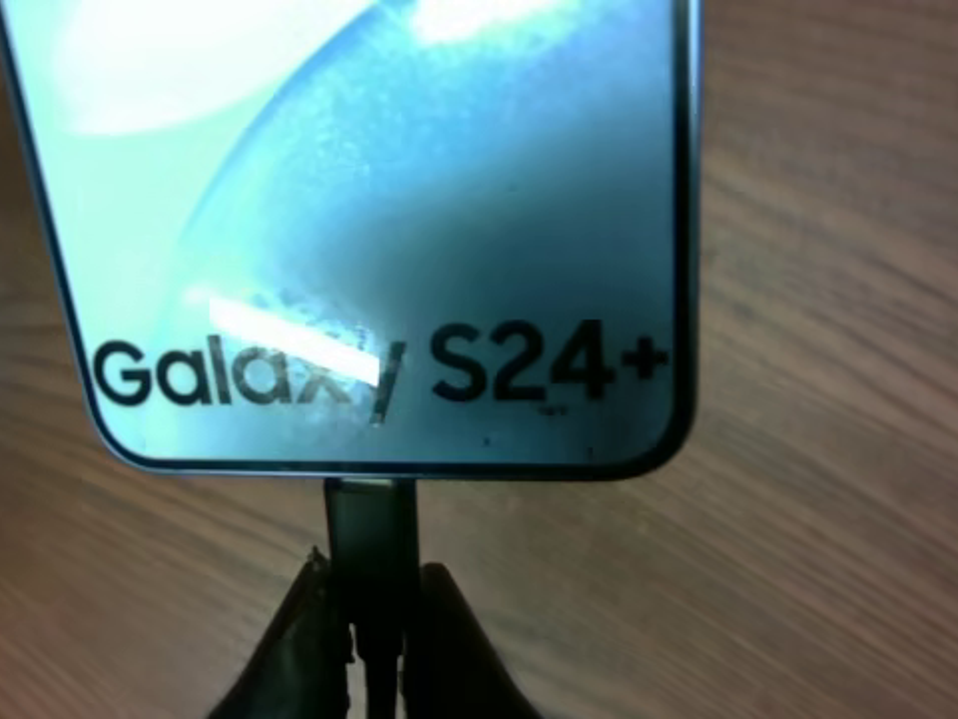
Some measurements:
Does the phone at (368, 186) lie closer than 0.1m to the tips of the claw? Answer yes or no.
Yes
